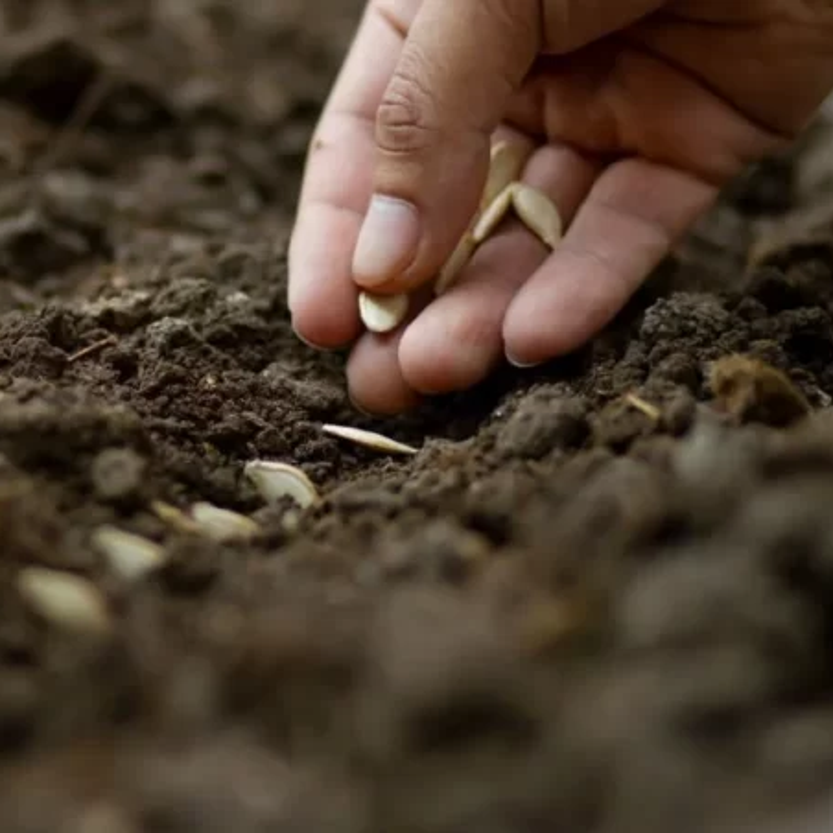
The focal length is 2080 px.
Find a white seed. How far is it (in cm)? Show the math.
Pixel: (369, 439)
Edge pixels: (323, 426), (419, 452)
Size in pixels = √((419 - 323)² + (452 - 426)²) = 99 px
Physical size ≈ 1.6 cm
Distance = focal length · physical size / size in pixels = 2080 · 1.6 / 99 = 33.6 cm
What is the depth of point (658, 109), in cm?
38.6
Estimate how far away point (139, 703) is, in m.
0.242
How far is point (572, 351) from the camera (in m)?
0.350
